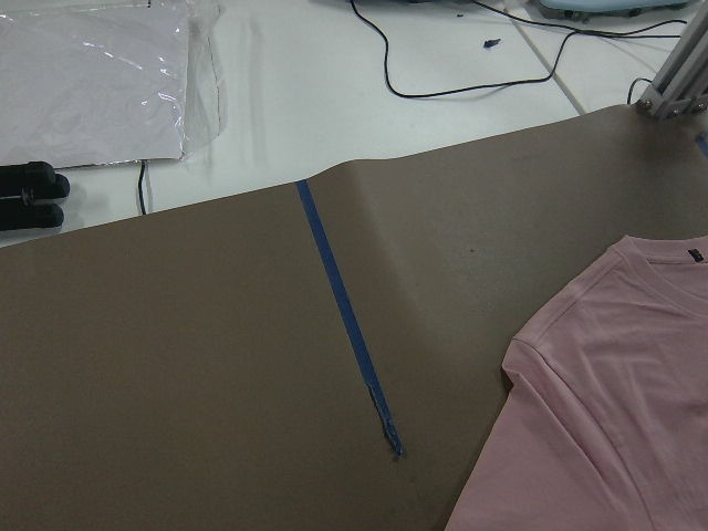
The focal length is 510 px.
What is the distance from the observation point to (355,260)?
17.07 inches

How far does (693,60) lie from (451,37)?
1.196 feet

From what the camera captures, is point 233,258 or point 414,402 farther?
point 233,258

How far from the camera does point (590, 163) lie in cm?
50.0

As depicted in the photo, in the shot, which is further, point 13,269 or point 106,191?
point 106,191

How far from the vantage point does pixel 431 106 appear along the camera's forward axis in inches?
26.87

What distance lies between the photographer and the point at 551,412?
373 millimetres

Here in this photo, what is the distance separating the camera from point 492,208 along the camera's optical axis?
0.468 m

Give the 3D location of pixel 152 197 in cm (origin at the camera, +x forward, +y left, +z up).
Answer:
(58.5, 23.0, 8.1)

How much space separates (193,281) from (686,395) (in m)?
0.391

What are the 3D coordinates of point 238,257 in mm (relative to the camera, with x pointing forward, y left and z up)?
(431, 97, 9)

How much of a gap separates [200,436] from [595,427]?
28.1 cm

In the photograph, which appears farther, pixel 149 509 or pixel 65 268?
pixel 65 268

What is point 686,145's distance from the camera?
51.6 centimetres

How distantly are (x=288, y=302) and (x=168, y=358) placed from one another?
0.099m

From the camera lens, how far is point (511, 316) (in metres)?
0.414

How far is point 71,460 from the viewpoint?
347 millimetres

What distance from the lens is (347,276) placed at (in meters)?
0.426

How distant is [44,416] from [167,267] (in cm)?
13.8

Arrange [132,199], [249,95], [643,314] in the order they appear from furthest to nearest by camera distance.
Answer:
1. [249,95]
2. [132,199]
3. [643,314]

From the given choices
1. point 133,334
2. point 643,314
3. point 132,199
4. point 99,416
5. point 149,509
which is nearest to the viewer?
point 149,509

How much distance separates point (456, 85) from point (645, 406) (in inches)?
19.17

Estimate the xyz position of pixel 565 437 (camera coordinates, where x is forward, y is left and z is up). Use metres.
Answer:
(0.365, -0.150, -0.120)
